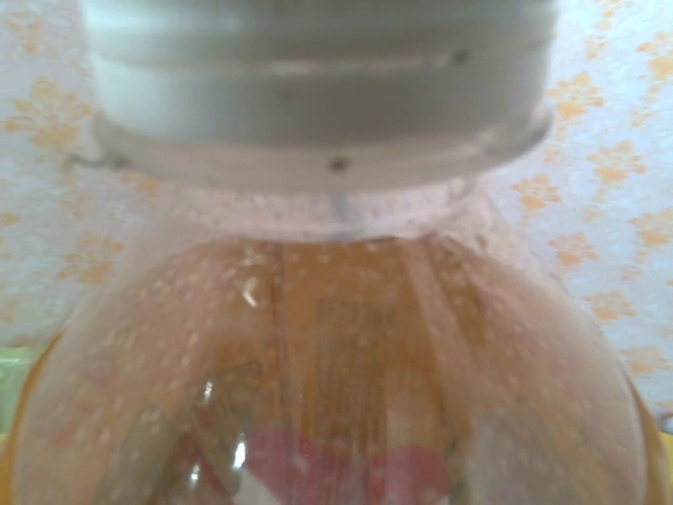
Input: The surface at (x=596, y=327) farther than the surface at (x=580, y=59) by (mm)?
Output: Estimated 127mm.
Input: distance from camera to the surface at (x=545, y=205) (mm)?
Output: The camera is 546mm from the surface at (x=545, y=205).
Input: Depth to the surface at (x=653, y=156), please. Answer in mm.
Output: Maybe 463mm.
